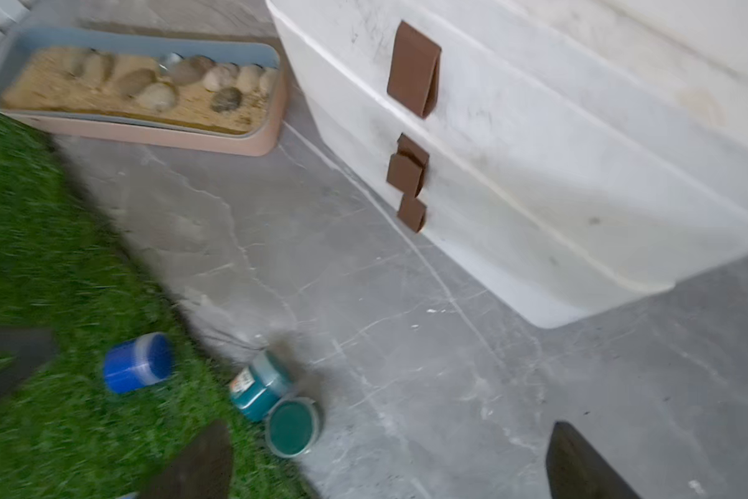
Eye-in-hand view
For alignment with the brown handle near 412,88, how much vertical motion in the tool frame does the gripper need (cm)? Roughly is fine. -> up: 5
Sideways adjustment for the blue paint can near 139,363 (cm)? Roughly is fine. -> left: 17
Estimate how much forward motion is left before the fingertips draw even with the blue paint can near 139,363. In cm, please. Roughly is fine. Number only. -> 16
Moving forward 6 cm along where it's aimed, does the hand stay short of the brown handle near 412,88? (Y/N) -> Y
